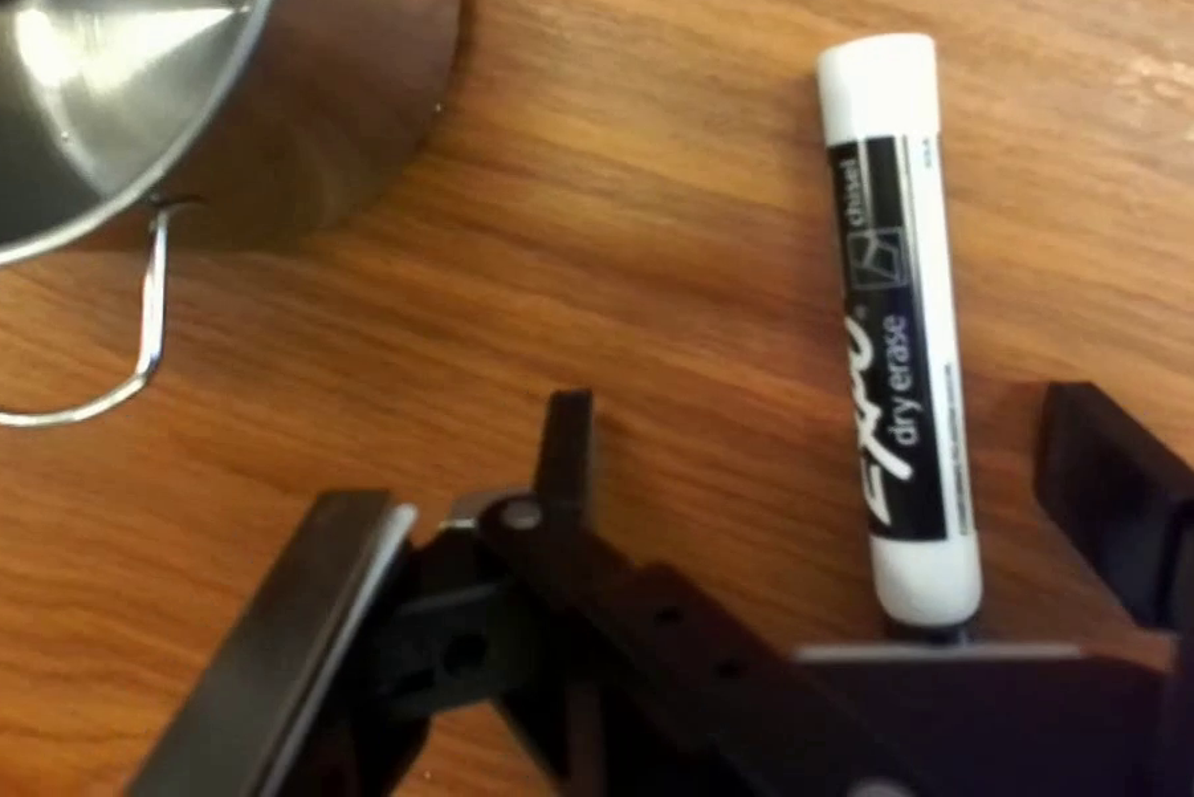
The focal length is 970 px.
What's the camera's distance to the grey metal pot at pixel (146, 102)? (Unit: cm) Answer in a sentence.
The grey metal pot at pixel (146, 102) is at a depth of 19.0 centimetres.
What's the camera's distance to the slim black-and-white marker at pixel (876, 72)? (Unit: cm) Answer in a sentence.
The slim black-and-white marker at pixel (876, 72) is at a depth of 15.6 centimetres.
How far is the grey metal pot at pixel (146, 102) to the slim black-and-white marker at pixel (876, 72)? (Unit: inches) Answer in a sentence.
The segment joining the grey metal pot at pixel (146, 102) and the slim black-and-white marker at pixel (876, 72) has a length of 5.5 inches.
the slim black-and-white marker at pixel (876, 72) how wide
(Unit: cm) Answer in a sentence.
The physical width of the slim black-and-white marker at pixel (876, 72) comes out to 1.7 centimetres.
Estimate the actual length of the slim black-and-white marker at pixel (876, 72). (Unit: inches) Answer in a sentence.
The maximum extent of the slim black-and-white marker at pixel (876, 72) is roughly 3.8 inches.
